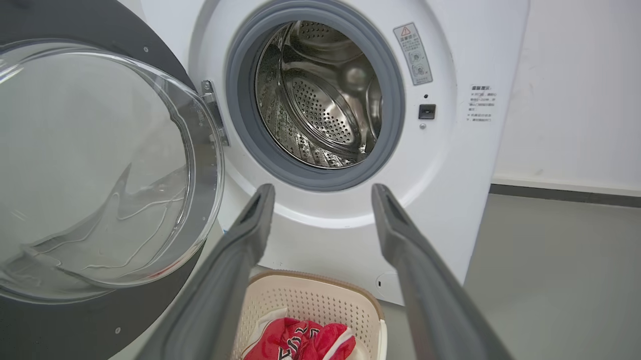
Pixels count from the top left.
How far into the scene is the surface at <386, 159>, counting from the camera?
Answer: Estimated at 43.4 cm.
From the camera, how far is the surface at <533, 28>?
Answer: It's about 68.5 cm away.
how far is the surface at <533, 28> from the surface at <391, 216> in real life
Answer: roughly 95.5 cm
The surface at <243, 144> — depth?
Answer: Approximately 54.5 cm.
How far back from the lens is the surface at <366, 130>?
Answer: Roughly 81.9 cm from the viewpoint.
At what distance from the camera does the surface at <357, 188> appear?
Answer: Looks like 48.5 cm.
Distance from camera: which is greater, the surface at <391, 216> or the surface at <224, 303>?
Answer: I think the surface at <391, 216>.
